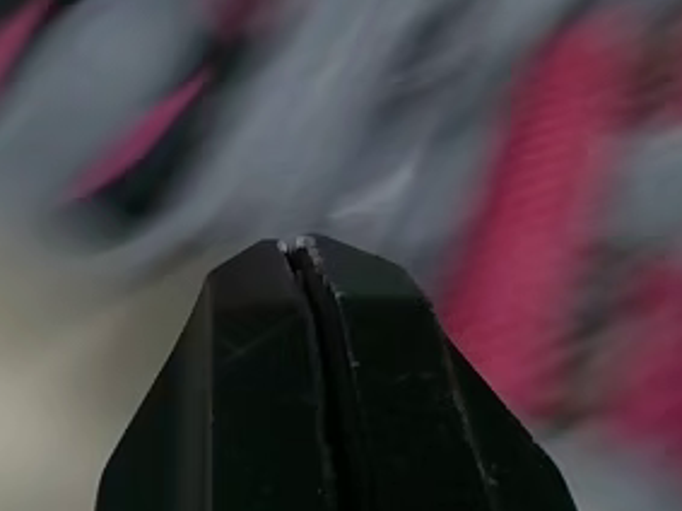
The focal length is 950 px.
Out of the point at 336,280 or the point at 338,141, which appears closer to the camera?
the point at 336,280

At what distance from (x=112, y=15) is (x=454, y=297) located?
8.9 cm

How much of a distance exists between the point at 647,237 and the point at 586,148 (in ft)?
0.070

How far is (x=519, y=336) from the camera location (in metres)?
0.177

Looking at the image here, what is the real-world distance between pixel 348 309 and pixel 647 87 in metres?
0.160

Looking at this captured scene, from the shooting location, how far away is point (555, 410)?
0.173m

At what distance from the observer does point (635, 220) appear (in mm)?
198

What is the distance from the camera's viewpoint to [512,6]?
0.219 m

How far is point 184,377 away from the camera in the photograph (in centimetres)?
7.1

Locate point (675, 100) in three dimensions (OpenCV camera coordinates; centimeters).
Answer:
(7.2, -3.4, 21.6)

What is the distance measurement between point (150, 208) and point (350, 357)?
0.352ft

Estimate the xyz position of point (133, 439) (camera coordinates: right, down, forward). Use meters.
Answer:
(-0.015, 0.013, 0.068)

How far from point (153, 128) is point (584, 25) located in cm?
10.3

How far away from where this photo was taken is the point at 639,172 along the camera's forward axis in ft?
0.669

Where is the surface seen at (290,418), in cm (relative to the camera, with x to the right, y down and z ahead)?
(-0.4, 1.1, 6.6)

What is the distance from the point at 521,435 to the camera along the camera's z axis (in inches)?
2.73

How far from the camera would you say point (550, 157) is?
0.198 metres

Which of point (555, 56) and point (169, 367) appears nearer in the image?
point (169, 367)

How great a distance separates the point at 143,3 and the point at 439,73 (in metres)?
0.064

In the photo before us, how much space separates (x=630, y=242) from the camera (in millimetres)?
196

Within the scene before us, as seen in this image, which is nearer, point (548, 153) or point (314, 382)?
point (314, 382)
